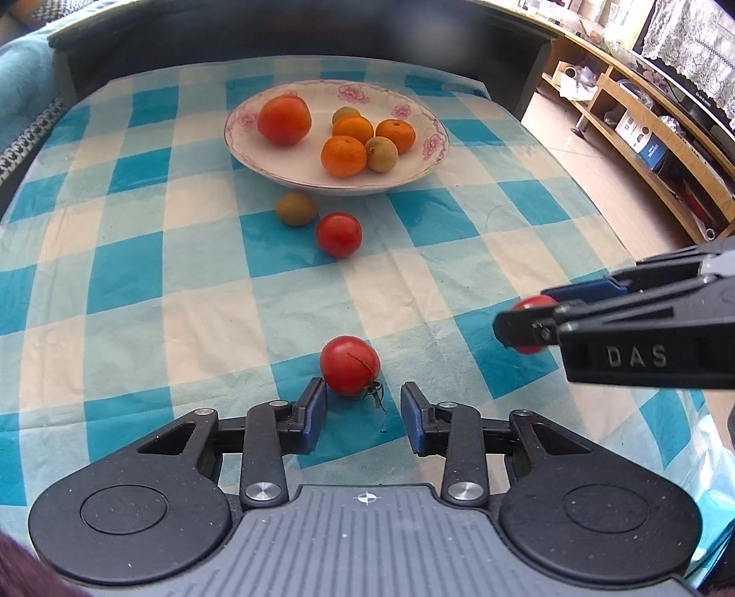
1. I need the width of the tomato at pixel (338,231). I need it in cm.
Something like 2.8 cm.
2. I want to know how far the flowered plate is from the camera. I need it in cm.
Roughly 24.6 cm.
3. how far is the tan fruit at pixel (381,150) from the flowered plate at pixel (294,166) in real life
I need it in cm.
6.8 cm or so.
4. Who is nearer to the camera, the tomato at pixel (338,231) or the tan fruit at pixel (381,150)?
The tomato, it seems.
